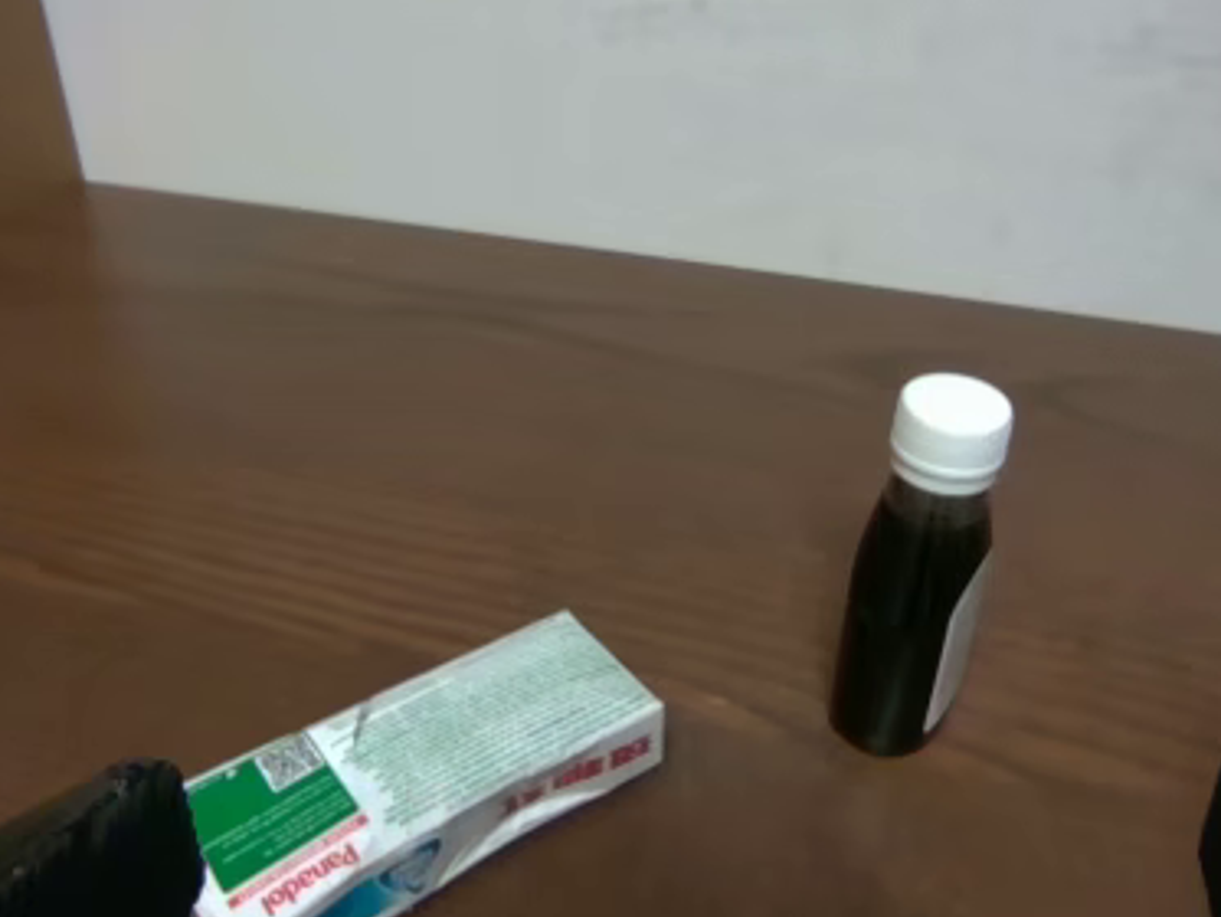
> Please work out how wide the white cap near (954, 411) is. (in centimetres)
2.9 cm
> Quick check: width of the bottle near (918, 578)? (in centimetres)
3.5 cm
> What is the Euclidean distance between the green-and-white Panadol box near (364, 807) and the bottle near (918, 578)? (in centimetres)
15.3 cm
